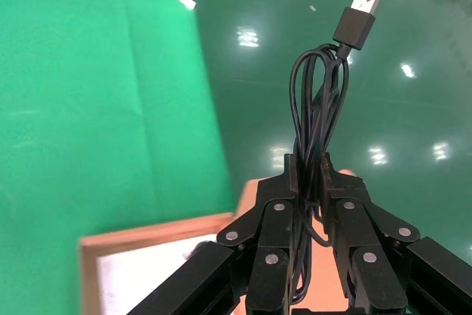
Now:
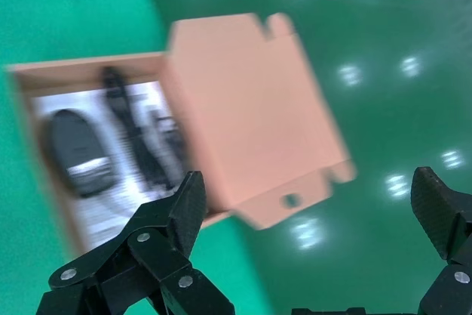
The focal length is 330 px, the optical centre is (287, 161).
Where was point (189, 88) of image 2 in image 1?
hidden
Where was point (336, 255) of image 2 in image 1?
out of view
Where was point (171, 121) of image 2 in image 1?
hidden
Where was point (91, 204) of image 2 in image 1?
out of view
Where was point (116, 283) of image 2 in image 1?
on the gripper
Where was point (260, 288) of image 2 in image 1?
out of view
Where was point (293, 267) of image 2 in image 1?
out of view
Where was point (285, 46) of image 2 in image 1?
hidden
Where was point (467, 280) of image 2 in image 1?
on the gripper
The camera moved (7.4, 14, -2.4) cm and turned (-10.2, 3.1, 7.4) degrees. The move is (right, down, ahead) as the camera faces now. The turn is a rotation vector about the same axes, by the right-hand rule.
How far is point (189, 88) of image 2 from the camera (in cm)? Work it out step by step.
Same point in image 1: hidden, so can't triangulate
Estimated depth ≈ 45.2 cm
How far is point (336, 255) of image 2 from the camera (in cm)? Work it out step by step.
Same point in image 1: out of view, so can't triangulate
Estimated depth ≈ 57.4 cm
